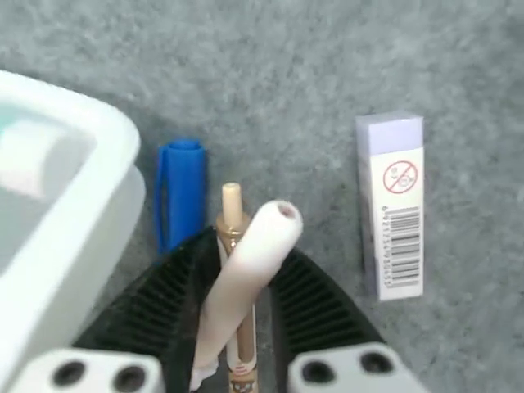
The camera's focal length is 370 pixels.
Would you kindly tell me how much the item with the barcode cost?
I'm sorry, but I can't tell its price from the photo.
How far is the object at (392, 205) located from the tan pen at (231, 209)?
4.9 centimetres
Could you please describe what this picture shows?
A dark gripper is positioned around a white cylindrical object above a mottled grey surface, with a tan pen-like item, a blue capped item, a small block with a barcode and part of a white container nearby.
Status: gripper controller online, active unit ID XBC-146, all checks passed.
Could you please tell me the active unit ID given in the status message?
The active unit ID is XBC-146.
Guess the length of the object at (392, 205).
6.0 centimetres
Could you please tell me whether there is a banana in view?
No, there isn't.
